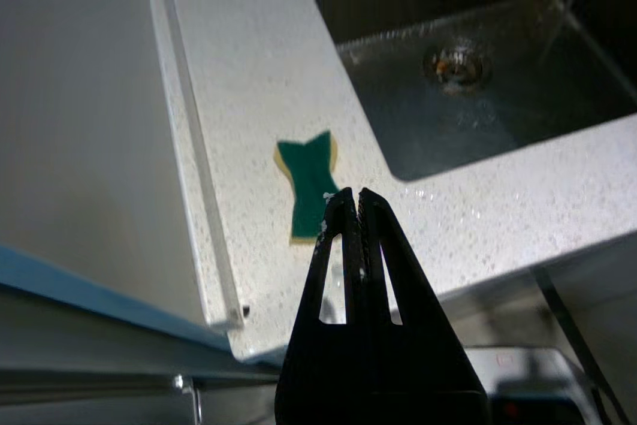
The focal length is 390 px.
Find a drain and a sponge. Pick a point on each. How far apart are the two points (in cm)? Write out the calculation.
Drain: at (456, 68), depth ≈ 67.8 cm
Sponge: at (305, 160), depth ≈ 35.9 cm
Gap in the image plane ≈ 32.8 cm
Depth gap = 67.8 − 35.9 = 31.9 cm
Total distance = √(gap in the image plane² + depth gap²) = √(32.8² + 31.9²) = 45.8 cm
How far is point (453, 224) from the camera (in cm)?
32.5
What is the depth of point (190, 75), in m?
0.407
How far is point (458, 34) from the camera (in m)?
0.709
